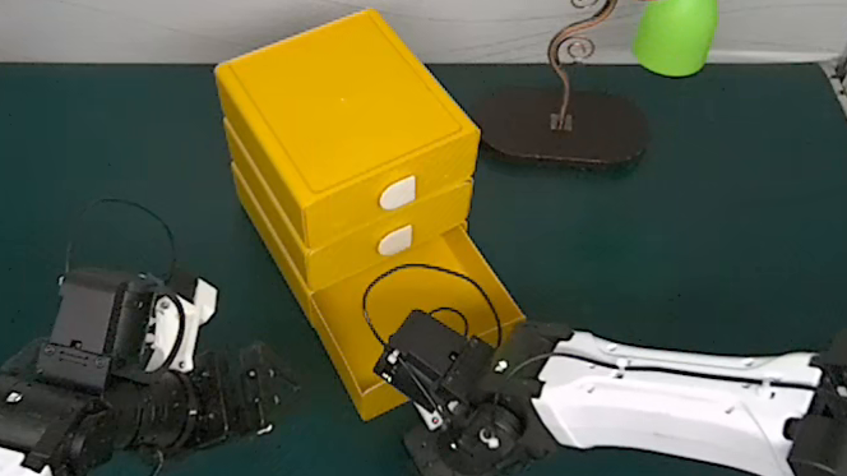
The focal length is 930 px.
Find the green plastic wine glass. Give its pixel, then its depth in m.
(674, 32), 0.976 m
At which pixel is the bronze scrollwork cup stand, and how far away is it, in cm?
(554, 126), 115.8 cm
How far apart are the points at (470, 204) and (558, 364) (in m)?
0.359
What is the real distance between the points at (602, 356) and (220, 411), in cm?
28.4
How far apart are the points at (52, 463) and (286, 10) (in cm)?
72.3
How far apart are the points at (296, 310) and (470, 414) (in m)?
0.381
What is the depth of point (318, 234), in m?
0.861
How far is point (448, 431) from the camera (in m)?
0.754
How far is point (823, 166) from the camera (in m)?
1.147
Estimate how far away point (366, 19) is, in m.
0.980
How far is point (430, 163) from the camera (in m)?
0.874
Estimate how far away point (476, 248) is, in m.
0.990
